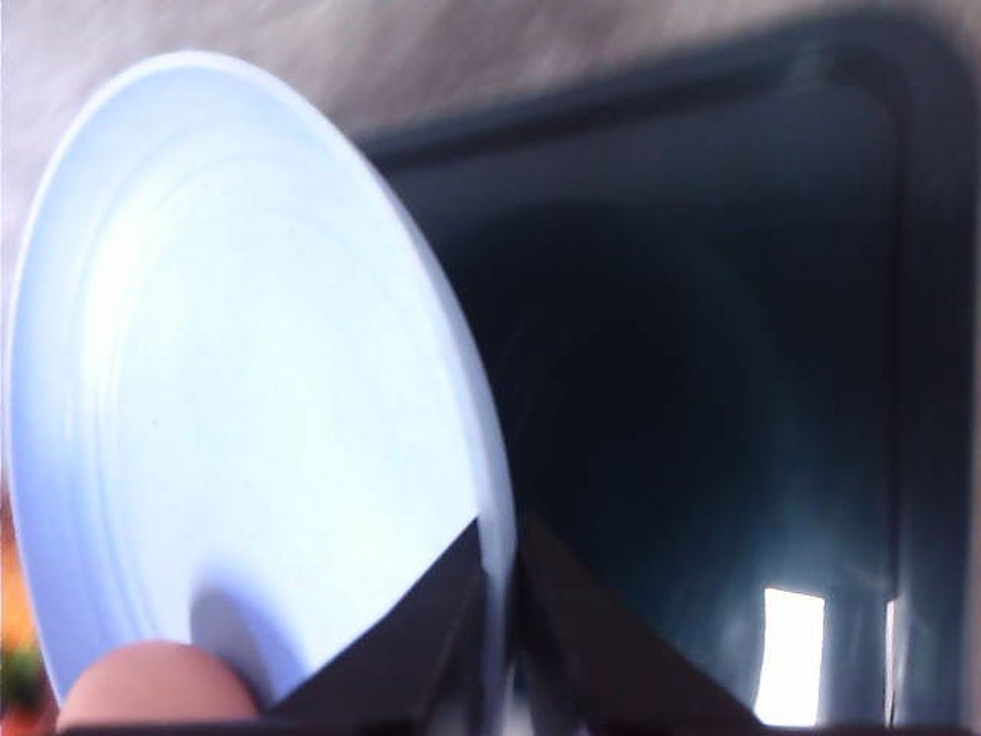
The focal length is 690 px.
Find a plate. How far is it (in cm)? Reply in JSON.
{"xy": [253, 436], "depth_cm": 17.2}
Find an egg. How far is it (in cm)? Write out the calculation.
Position in the image: (147, 681)
Opposite edges: (72, 687), (239, 678)
Size in the image = sqrt((239 - 72)**2 + (687 - 678)**2) = 167 px
True size ~ 4.2 cm
Depth = focal length * true size / size in the image = 690 * 4.2 / 167 = 17.4 cm
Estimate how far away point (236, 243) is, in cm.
16.4
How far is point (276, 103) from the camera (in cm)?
13.3
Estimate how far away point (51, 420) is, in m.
0.216
